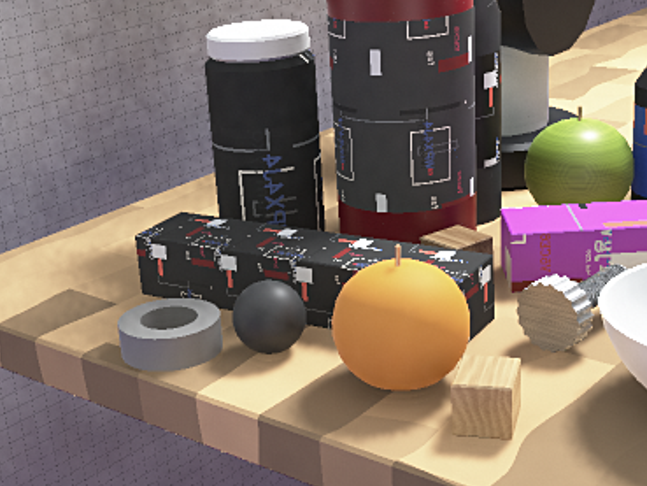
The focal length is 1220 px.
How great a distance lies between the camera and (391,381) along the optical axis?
586mm

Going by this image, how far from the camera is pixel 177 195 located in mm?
940

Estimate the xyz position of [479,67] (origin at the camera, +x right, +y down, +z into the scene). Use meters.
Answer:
(0.100, -0.113, 0.796)

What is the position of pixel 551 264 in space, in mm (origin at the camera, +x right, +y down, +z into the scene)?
(132, 12, 711)

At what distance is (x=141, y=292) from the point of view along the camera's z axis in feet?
2.47

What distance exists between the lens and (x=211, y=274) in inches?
28.16

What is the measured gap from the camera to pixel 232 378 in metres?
0.63

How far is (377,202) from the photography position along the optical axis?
745mm

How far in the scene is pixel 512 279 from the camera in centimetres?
71.5

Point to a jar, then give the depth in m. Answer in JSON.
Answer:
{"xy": [265, 123], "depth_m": 0.767}

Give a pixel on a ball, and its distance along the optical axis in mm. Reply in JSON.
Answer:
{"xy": [269, 316], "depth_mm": 635}

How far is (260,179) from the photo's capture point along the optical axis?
779mm
